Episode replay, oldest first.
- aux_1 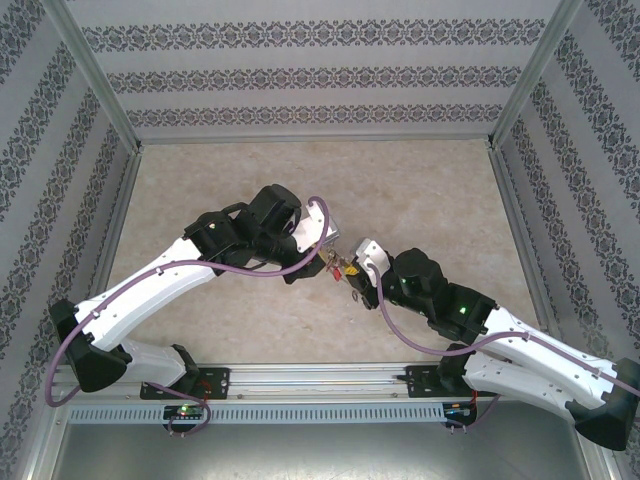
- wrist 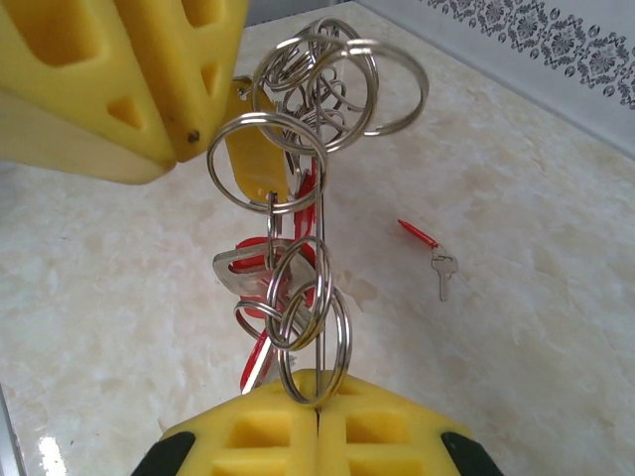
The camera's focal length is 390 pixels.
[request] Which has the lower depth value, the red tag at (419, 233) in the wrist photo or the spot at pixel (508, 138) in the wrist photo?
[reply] the red tag at (419, 233) in the wrist photo
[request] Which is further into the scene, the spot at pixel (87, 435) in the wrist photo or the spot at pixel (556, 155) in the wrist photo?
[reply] the spot at pixel (556, 155) in the wrist photo
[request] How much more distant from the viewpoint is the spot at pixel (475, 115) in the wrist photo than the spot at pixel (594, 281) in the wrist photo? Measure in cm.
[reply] roughly 16.6 cm
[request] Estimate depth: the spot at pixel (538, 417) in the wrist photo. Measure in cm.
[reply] roughly 29.9 cm
